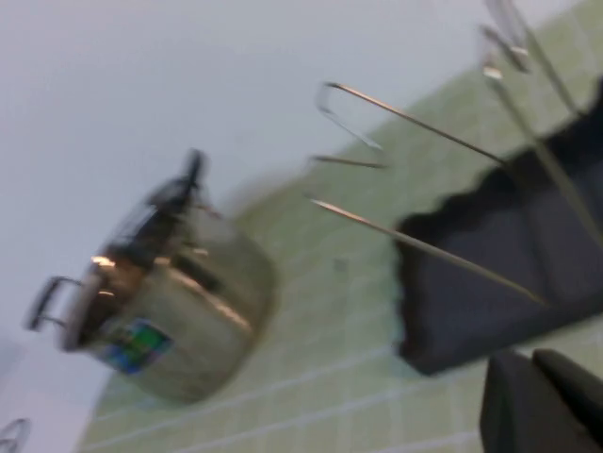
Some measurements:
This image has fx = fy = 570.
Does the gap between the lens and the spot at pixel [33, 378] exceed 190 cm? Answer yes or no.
no
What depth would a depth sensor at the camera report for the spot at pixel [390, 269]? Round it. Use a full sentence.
The camera's distance to the spot at pixel [390, 269] comes out to 49 cm.
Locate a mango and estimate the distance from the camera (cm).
I can't find the mango in this picture.
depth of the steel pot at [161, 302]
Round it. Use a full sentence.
The estimated depth of the steel pot at [161, 302] from the camera is 52 cm.
